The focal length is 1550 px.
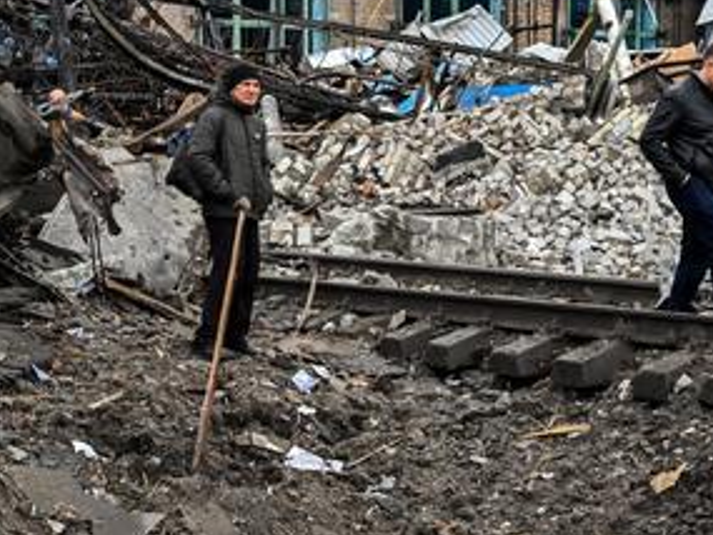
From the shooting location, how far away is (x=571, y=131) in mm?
17893

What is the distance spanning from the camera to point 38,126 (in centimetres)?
843

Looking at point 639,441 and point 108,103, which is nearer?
point 639,441

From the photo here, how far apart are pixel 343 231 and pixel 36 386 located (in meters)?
6.97

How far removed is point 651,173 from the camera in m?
15.8

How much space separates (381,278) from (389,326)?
205cm

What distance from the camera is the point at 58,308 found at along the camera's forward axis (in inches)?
351

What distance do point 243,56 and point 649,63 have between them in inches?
227

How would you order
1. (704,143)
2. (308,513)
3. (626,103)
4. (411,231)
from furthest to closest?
(626,103) → (411,231) → (704,143) → (308,513)

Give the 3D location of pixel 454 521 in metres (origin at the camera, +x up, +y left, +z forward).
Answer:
(-1.08, -0.42, 6.59)

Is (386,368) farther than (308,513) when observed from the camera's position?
Yes

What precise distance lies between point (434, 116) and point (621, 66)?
281cm

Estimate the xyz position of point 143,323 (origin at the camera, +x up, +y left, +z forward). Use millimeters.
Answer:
(-333, 1257, 9095)

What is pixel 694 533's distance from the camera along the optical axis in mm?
6053

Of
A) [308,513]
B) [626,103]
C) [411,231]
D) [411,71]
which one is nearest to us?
[308,513]

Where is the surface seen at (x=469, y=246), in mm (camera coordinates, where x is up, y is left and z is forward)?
(186, -990, 13650)

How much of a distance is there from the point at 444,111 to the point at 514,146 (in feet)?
9.20

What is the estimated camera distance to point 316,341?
358 inches

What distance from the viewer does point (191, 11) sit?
25959 millimetres

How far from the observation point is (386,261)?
11.8 meters

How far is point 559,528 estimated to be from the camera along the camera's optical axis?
6.42 metres

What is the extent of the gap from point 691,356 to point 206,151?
2.71 meters

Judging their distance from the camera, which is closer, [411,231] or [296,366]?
[296,366]
